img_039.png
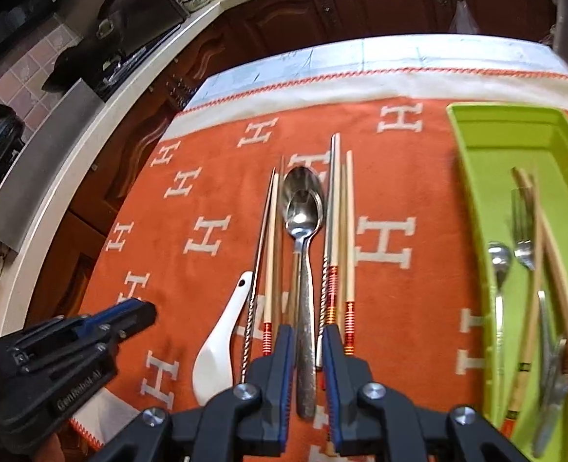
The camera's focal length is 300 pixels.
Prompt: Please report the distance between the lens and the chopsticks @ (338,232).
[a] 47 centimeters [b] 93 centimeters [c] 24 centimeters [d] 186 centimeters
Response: c

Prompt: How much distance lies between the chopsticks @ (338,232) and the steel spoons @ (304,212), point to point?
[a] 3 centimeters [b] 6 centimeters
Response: a

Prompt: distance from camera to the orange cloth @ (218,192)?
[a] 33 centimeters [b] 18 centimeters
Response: a

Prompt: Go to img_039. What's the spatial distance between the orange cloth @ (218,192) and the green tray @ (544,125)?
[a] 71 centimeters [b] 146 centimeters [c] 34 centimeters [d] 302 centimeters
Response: c

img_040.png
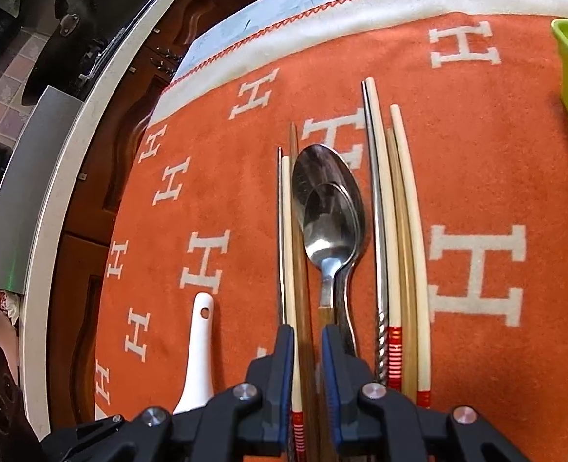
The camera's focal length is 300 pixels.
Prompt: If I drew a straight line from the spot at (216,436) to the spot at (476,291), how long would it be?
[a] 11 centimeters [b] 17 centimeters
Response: a

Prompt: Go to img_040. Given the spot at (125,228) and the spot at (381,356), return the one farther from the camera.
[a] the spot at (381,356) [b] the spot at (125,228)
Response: b

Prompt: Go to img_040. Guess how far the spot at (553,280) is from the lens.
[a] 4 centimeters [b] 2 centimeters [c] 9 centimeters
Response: c

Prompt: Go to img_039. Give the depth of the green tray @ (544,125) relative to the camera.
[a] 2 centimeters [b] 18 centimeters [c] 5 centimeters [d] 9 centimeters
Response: b

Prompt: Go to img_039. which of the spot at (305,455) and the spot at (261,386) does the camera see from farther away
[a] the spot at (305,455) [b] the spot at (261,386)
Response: a

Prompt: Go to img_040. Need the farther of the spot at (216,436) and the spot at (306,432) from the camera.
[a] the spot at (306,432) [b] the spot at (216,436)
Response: a

